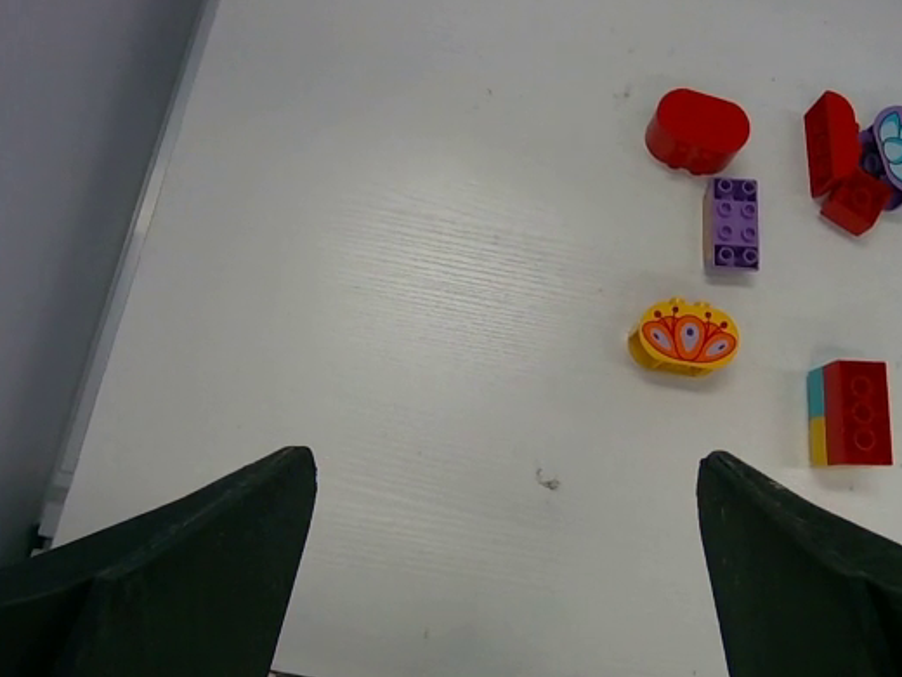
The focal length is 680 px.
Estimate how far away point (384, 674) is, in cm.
40.0
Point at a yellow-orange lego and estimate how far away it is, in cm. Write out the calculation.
Pixel: (680, 339)
Edge pixels: (631, 330), (738, 344)
Apparent size = √((738 − 631)² + (344 − 330)²) = 108 px
Real size ≈ 6.6 cm
Depth = focal length × real size / apparent size = 680 × 6.6 / 108 = 41.6 cm
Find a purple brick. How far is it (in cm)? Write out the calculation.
Pixel: (731, 223)
Edge pixels: (731, 179), (731, 269)
Apparent size = 269 − 179 = 90 px
Real size ≈ 5.9 cm
Depth = focal length × real size / apparent size = 680 × 5.9 / 90 = 44.6 cm
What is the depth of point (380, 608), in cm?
40.5
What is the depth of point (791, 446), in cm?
43.9
